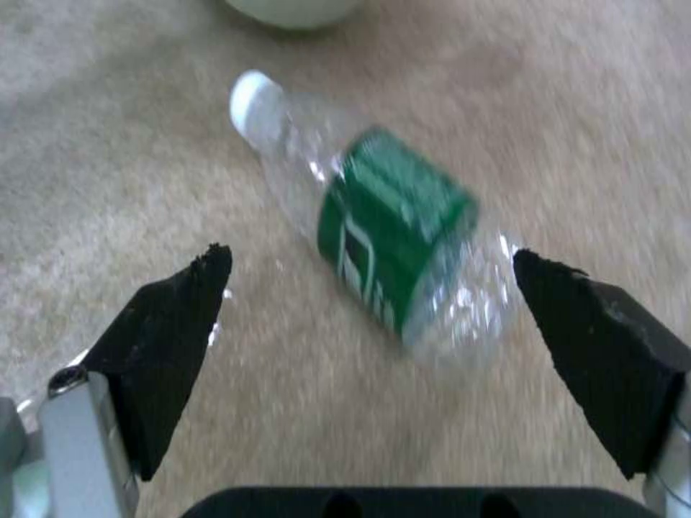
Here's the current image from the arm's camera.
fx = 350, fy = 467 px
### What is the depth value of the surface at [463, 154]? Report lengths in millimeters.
258 mm or so.

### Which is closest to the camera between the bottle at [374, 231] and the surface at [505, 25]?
The bottle at [374, 231] sits closer.

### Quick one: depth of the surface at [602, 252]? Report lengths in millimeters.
Somewhere near 229 mm.

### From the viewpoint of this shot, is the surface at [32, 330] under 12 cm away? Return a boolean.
False

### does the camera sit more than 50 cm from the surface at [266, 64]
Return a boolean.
False

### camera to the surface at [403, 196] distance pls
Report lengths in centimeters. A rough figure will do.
16 cm, roughly.

